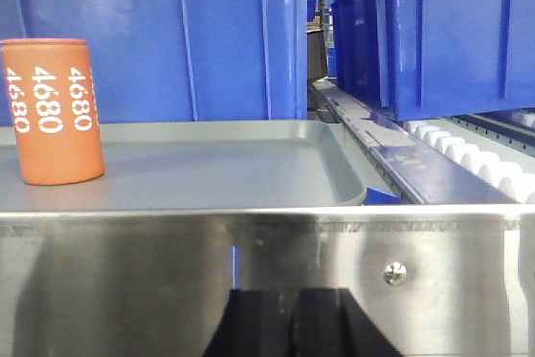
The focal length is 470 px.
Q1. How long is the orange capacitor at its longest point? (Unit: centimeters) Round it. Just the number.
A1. 8

